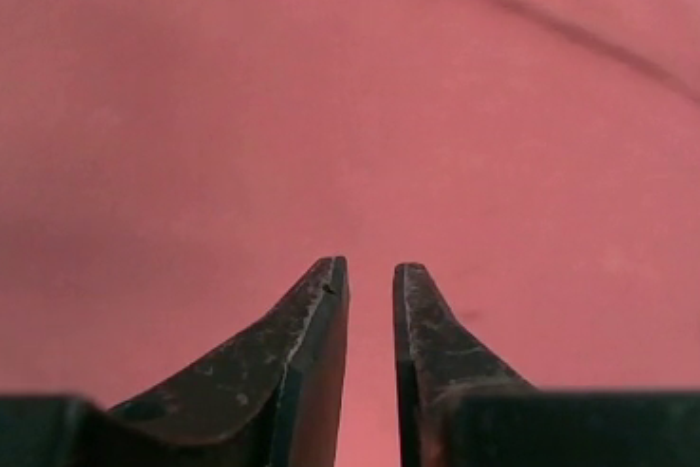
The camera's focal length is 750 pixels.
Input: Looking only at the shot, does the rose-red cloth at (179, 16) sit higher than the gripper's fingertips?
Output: Yes.
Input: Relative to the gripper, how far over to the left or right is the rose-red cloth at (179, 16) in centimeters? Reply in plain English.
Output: Should be 7.2 centimeters left.
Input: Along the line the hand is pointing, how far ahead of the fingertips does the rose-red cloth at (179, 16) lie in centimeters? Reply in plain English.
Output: Estimated 13.2 centimeters.
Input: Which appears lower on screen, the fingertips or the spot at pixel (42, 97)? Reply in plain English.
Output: In the picture, the fingertips appear lower than the spot at pixel (42, 97).
